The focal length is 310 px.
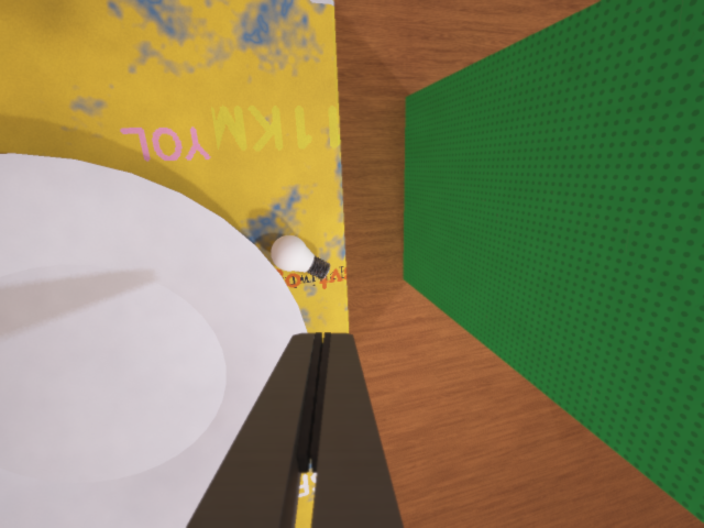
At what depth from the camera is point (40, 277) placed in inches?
6.36

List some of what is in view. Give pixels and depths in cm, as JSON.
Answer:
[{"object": "plate", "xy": [123, 345], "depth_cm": 18.2}, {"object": "bulb", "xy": [297, 257], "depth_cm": 17.7}]

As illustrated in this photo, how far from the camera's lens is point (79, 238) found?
157 mm

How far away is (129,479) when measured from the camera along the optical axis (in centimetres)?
20.6

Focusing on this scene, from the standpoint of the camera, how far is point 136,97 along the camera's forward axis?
6.06 inches

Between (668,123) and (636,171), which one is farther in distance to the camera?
(636,171)

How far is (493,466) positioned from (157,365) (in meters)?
1.701

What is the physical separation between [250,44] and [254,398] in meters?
0.206

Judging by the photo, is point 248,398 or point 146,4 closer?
point 146,4

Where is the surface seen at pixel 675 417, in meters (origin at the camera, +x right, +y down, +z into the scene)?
(0.350, 0.166, 0.340)

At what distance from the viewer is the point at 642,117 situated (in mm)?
338

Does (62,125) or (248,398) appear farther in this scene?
(248,398)

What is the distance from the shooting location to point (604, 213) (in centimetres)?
38.8

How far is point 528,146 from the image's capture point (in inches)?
19.16

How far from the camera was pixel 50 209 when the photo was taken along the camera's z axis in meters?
0.148

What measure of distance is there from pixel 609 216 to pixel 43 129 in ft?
1.690

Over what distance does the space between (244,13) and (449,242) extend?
649 millimetres

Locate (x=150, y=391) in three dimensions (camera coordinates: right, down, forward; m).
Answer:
(-0.124, 0.078, 0.194)
